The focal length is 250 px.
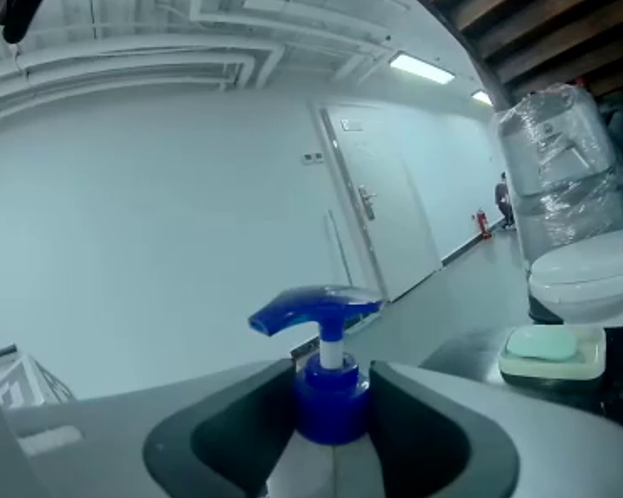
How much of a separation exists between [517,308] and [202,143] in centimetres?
267.0

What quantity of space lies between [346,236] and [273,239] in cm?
65.0

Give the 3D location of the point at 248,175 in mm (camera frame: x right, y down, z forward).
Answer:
(-483, -549, 1859)

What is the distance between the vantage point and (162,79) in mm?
1510

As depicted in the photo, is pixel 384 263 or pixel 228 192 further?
pixel 384 263

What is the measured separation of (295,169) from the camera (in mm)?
2053

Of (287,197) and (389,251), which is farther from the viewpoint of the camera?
(389,251)

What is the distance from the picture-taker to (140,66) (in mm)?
1415

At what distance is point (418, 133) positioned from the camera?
293.3cm

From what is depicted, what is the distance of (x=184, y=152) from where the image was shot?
5.460ft

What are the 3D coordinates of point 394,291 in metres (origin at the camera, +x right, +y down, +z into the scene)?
(0.772, 0.408, 2.274)

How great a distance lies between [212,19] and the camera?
1.188 metres

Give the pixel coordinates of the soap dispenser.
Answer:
[329,495]

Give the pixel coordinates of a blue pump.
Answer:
(314,313)

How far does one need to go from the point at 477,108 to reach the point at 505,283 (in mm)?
4328

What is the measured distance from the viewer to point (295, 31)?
163.9 cm

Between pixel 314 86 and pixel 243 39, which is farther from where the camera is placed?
pixel 314 86

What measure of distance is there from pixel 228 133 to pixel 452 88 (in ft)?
12.745

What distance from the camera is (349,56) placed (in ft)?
6.723
